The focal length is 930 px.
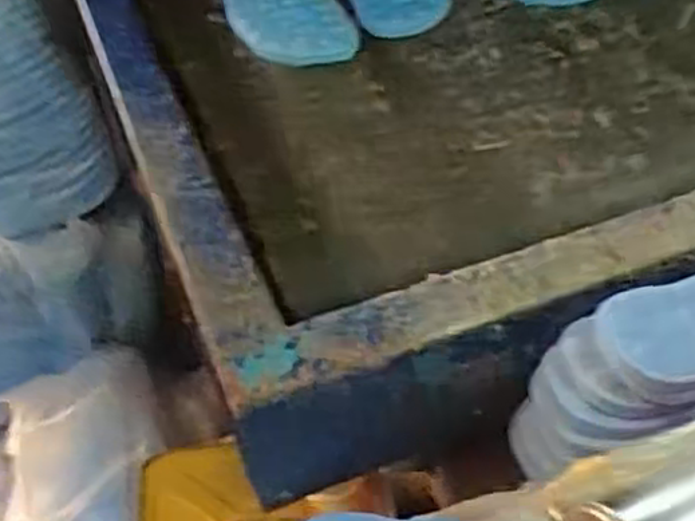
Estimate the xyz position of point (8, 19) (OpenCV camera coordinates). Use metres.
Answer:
(-0.325, -0.232, 0.928)

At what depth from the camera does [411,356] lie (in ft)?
1.65

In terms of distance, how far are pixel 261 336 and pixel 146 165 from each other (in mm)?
166

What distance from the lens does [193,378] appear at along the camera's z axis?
3.617ft

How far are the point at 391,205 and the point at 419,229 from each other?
0.03 meters

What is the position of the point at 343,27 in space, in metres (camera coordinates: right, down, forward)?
(-0.002, -0.176, 0.714)

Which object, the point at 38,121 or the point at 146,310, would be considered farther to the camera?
the point at 146,310

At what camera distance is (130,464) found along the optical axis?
91.2 cm

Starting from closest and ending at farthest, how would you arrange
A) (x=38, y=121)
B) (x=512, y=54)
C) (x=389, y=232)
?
(x=389, y=232), (x=512, y=54), (x=38, y=121)

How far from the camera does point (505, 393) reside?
55.8cm

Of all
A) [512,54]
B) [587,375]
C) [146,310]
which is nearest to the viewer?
[587,375]

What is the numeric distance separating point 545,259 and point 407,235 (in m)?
0.09

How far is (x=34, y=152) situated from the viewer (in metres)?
0.99

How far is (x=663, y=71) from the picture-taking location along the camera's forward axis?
0.67m

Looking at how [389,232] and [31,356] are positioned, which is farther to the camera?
[31,356]

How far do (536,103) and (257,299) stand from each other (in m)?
0.26

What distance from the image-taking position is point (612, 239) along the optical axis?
1.790 ft

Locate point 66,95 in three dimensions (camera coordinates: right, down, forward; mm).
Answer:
(-279, -163, 953)

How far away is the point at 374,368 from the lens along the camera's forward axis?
0.49m

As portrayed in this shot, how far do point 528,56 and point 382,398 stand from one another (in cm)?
31.9

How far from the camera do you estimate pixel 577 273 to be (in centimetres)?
53.0

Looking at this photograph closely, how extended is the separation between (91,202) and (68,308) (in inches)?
4.86

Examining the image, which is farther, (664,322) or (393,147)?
(393,147)
